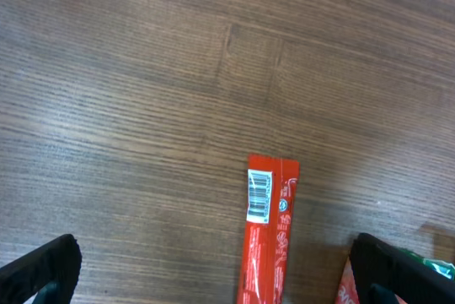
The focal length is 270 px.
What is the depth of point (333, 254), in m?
0.189
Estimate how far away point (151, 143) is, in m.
0.169
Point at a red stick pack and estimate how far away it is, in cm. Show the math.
Location: (273, 172)
Edge pixels: (245, 229), (289, 233)
Span in the image = √((289 - 245)² + (233 - 229)²) = 44 px
True span ≈ 2.9 cm
Depth = focal length · true span / span in the image = 270 · 2.9 / 44 = 17.8 cm
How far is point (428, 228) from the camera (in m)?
0.202
